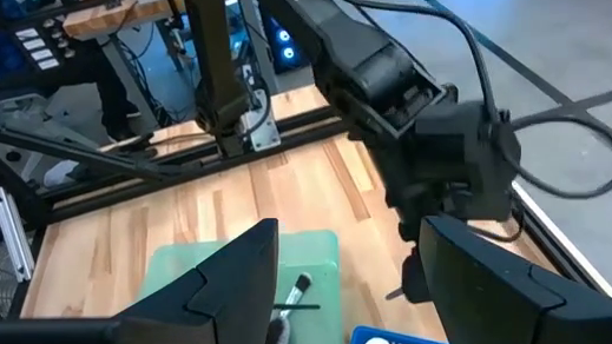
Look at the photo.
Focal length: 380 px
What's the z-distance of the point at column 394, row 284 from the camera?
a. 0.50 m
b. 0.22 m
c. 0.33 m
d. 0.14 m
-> a. 0.50 m
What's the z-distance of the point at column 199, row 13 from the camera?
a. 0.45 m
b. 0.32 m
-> a. 0.45 m
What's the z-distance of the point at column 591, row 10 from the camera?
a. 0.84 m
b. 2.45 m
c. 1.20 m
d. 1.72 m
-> b. 2.45 m
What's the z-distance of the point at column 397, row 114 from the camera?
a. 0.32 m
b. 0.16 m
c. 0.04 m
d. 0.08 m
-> a. 0.32 m
